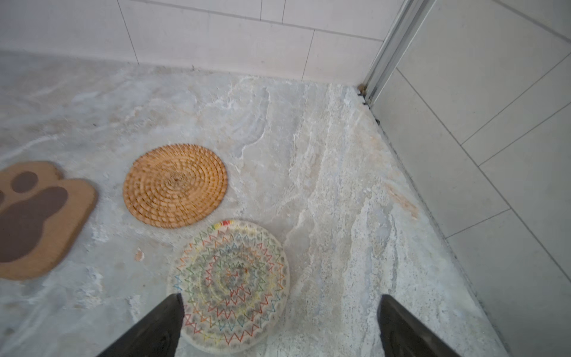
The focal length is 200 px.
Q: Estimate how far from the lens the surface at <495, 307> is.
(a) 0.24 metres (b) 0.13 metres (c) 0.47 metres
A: (a)
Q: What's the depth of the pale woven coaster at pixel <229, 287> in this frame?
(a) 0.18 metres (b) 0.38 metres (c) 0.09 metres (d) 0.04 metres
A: (a)
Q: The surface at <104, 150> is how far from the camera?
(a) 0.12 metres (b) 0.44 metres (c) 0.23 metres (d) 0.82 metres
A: (c)
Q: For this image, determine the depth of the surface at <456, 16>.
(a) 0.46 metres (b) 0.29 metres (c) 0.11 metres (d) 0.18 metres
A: (b)
